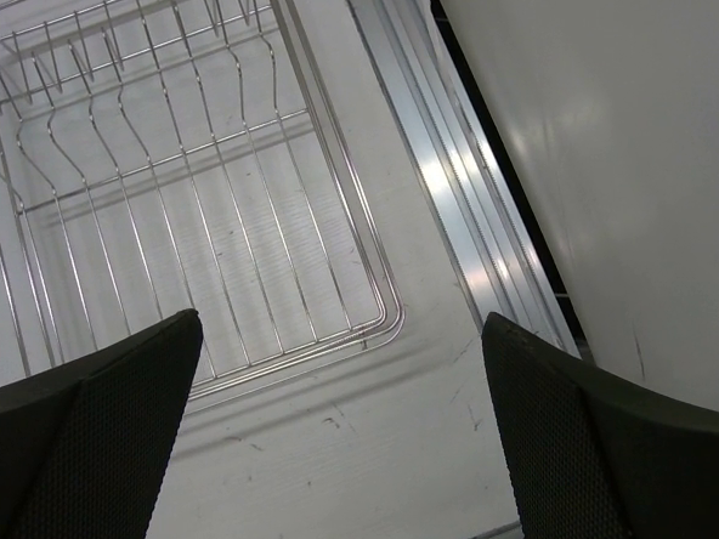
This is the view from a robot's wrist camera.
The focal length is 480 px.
**Question:** Guess how far the spot at (364, 66) is from the lens. Measure in millimetres.
**Answer:** 449

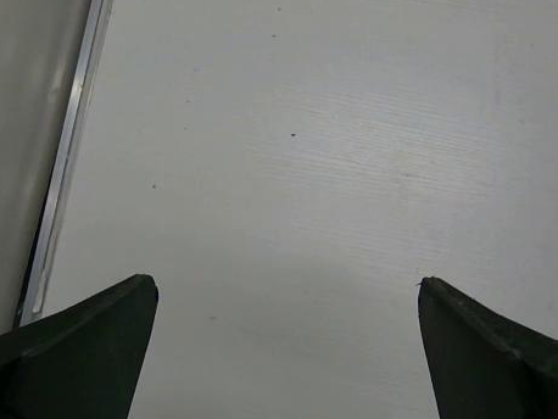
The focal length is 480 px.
**Question:** Guess how far the spot at (196, 113) is from the lens. Measure in millimetres.
**Answer:** 452

